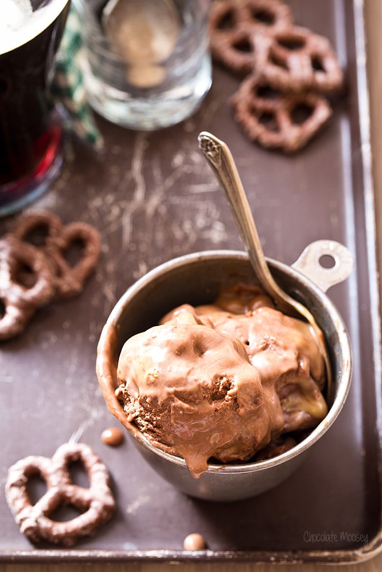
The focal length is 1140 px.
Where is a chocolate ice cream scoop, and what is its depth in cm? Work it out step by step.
Pixel: (197, 394)
Edges: (125, 343), (267, 443)
Apparent span = sqrt((267 - 125)^2 + (443 - 343)^2) = 174 px
Actual span: about 5.9 cm
Depth = focal length * actual span / apparent span = 1140 * 5.9 / 174 = 38.7 cm
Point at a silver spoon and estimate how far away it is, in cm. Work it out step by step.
Pixel: (251, 236)
Edges: (202, 133), (330, 398)
Apparent span = sqrt((330 - 202)^2 + (398 - 133)^2) = 294 px
Actual span: about 11.1 cm
Depth = focal length * actual span / apparent span = 1140 * 11.1 / 294 = 43.0 cm
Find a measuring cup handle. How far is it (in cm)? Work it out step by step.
Pixel: (318, 260)
Edges: (291, 264), (353, 263)
Apparent span = sqrt((353 - 291)^2 + (264 - 263)^2) = 62 px
Actual span: about 2.4 cm
Depth = focal length * actual span / apparent span = 1140 * 2.4 / 62 = 44.1 cm
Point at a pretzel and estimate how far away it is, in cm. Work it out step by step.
Pixel: (60, 496)
Edges: (9, 503), (109, 487)
Apparent span = sqrt((109 - 9)^2 + (503 - 487)^2) = 101 px
Actual span: about 4.0 cm
Depth = focal length * actual span / apparent span = 1140 * 4.0 / 101 = 45.1 cm
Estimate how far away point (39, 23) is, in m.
0.44
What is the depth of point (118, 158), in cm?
53.6
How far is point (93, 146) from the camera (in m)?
0.54
